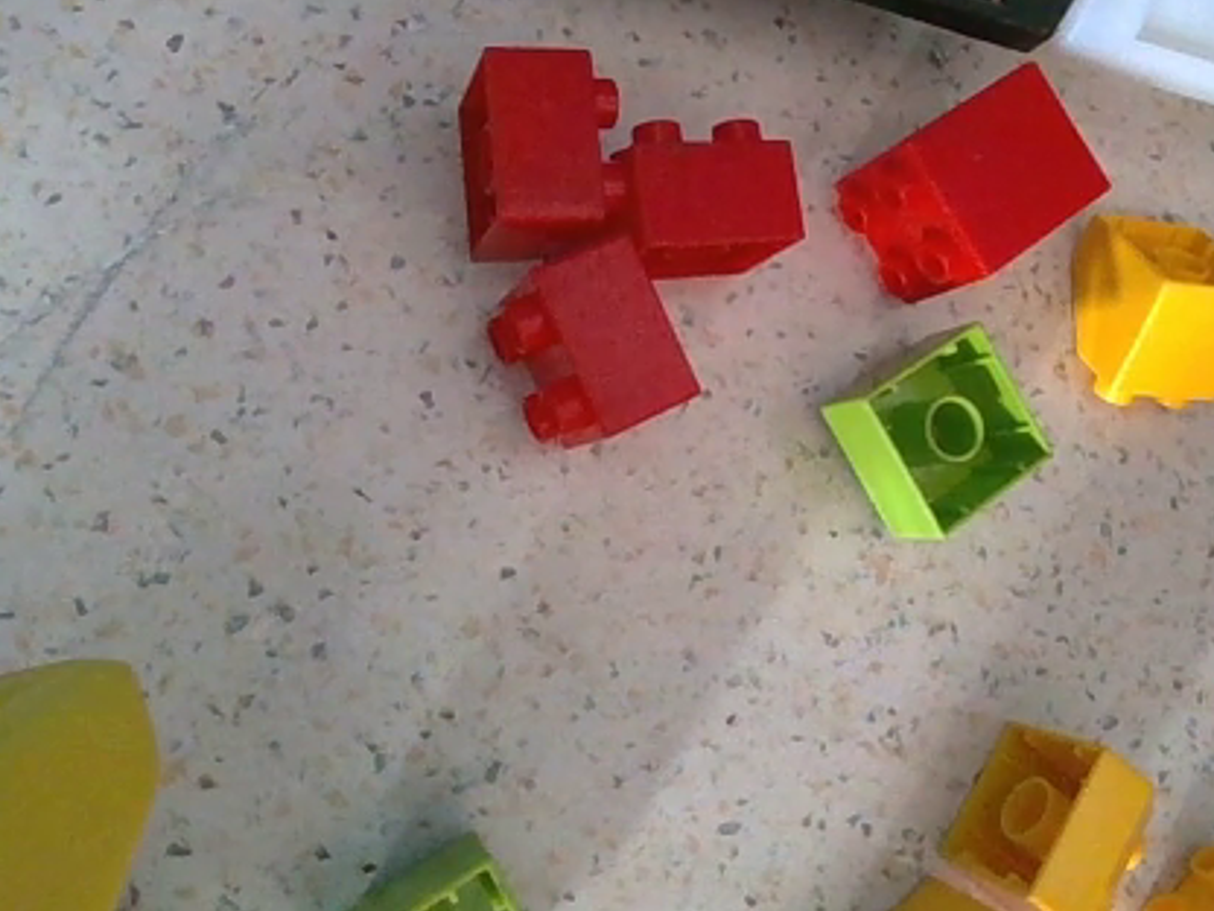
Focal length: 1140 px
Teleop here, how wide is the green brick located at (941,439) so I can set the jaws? It measures about 3.7cm.
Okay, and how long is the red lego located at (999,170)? 4.7cm, roughly.
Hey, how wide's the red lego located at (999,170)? 3.2cm wide.
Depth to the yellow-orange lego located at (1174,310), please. Estimated at 24.0cm.
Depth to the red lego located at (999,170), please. 22.6cm.
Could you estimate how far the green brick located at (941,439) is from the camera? Approximately 23.1cm.
